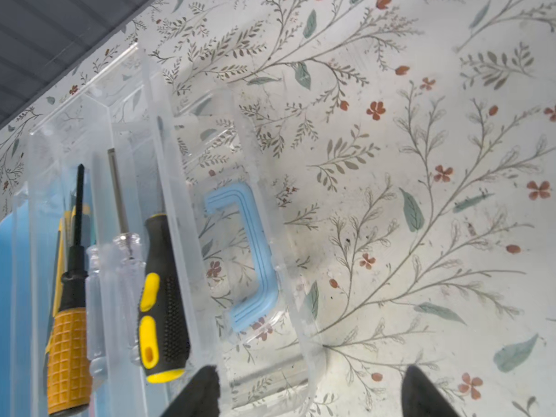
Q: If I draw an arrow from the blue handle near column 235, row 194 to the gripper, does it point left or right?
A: Right
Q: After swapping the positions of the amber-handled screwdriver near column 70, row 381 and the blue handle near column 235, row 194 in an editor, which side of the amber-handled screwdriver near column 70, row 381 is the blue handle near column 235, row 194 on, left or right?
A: Left
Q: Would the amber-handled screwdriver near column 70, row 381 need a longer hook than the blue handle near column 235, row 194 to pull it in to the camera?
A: No
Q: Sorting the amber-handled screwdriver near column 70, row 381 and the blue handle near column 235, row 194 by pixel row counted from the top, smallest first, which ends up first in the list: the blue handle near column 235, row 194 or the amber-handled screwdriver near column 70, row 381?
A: The blue handle
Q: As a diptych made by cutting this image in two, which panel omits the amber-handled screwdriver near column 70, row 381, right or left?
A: Right
